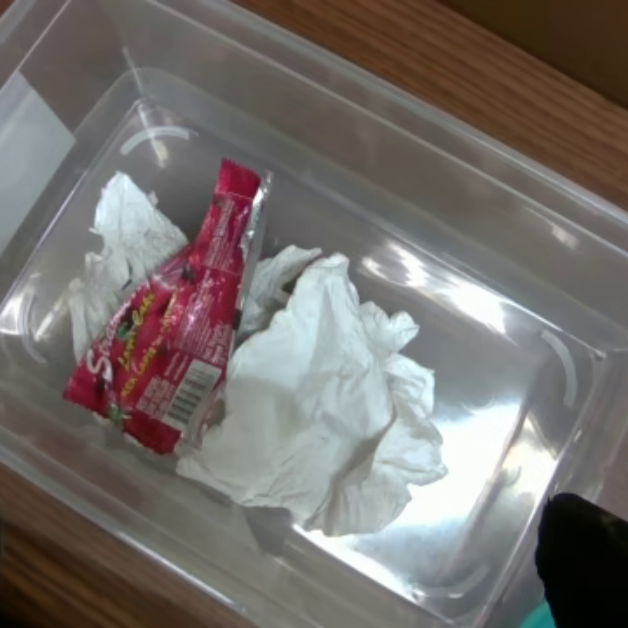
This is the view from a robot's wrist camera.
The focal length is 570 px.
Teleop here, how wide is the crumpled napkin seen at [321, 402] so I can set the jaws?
About 103 millimeters
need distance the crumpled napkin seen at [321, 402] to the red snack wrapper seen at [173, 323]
About 79 millimeters
